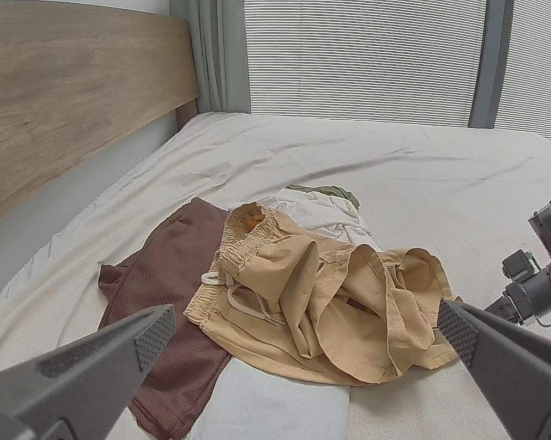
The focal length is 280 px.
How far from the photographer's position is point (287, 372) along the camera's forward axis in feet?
1.052

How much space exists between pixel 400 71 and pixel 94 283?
156.7 cm

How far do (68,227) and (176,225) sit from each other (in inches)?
11.66

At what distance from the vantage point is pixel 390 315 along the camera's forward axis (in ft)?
1.016

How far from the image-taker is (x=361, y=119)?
1.434 metres

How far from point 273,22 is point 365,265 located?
4.408 ft

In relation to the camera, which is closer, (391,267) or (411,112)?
(391,267)

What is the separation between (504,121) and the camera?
1270 millimetres

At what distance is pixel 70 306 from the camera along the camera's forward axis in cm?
39.1

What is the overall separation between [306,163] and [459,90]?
1191mm

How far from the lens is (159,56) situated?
92.4 cm

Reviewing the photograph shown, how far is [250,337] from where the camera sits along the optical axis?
0.340m

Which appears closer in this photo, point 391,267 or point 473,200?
point 391,267

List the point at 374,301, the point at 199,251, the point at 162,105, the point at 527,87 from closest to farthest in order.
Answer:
the point at 374,301
the point at 199,251
the point at 162,105
the point at 527,87

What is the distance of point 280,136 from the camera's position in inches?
41.22

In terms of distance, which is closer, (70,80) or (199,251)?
(199,251)

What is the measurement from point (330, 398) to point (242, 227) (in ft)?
0.958

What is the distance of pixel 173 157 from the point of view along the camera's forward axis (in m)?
0.860

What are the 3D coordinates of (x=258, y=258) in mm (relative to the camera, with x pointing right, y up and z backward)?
(-21, -48, -348)

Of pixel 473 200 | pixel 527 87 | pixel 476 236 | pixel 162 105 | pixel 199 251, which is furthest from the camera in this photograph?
pixel 527 87

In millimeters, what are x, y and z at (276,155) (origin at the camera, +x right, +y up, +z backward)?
(2, 205, -884)

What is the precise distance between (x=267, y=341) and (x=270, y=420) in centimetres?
9.5

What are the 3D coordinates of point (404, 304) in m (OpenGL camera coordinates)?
(0.159, -0.110, -0.333)
